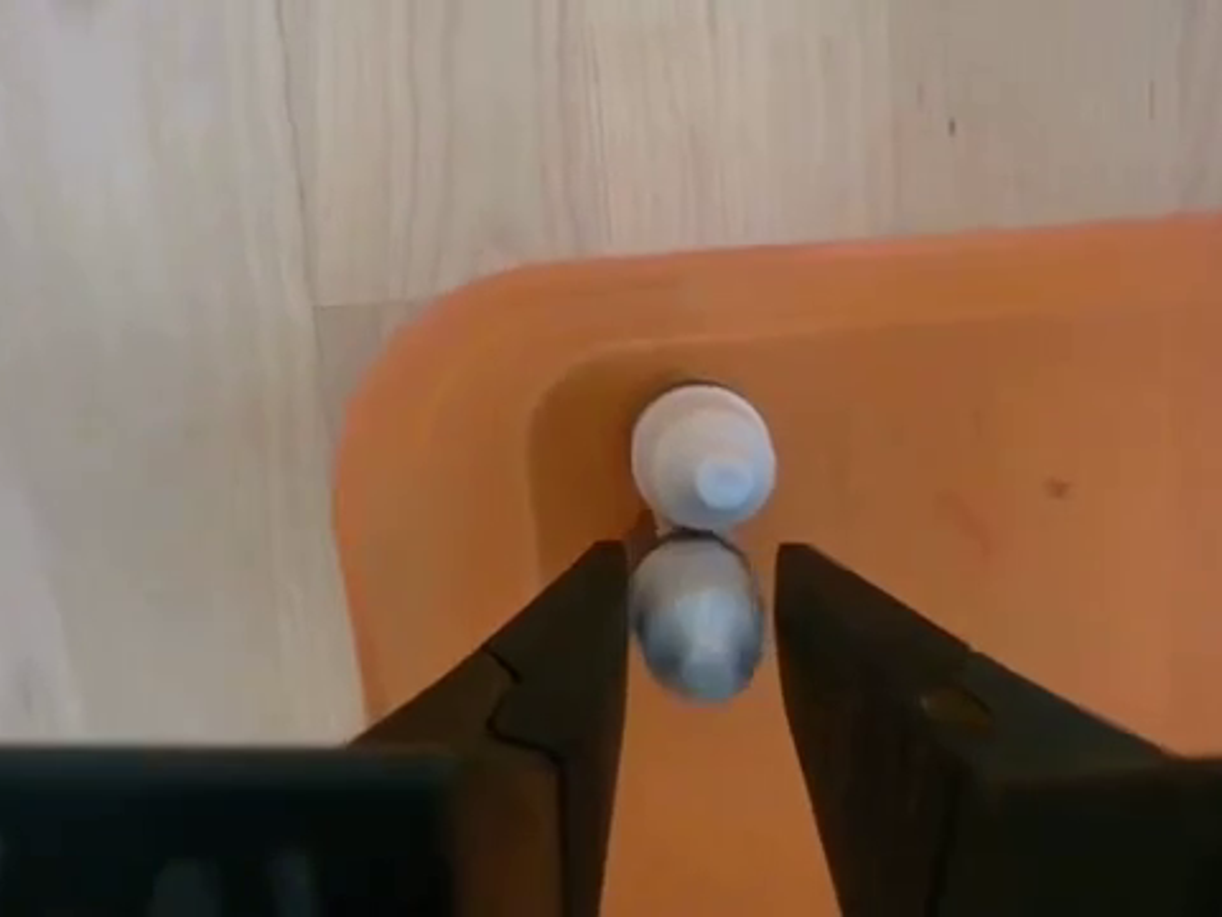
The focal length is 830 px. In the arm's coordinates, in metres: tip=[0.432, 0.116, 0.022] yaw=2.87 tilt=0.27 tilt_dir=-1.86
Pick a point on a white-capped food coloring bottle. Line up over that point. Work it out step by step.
White-capped food coloring bottle: at (703, 459)
Going straight down, the gripper lands at: (710, 600)
Offset right in the image ≈ -0.001 m
Offset up in the image ≈ 0.019 m
Image right, in the arm's axes = (cos(yaw), sin(yaw)) = (cos(2.87), sin(2.87)) = (-0.963, 0.268)
Image up, in the arm's axes = (-sin(yaw), cos(yaw)) = (-0.268, -0.963)
Move = offset right · image right + offset up · image up = -0.001 · (-0.963, 0.268) + 0.019 · (-0.268, -0.963) = (-0.004, -0.019) m
New position = tip + move = (0.432, 0.116) + (-0.004, -0.019) = (0.428, 0.097) m
Length of the move = √((-0.004)² + (-0.019)²) = 0.019 m
Lined up before the move (within 0.02 m)? 0.019 < 0.02, so yes
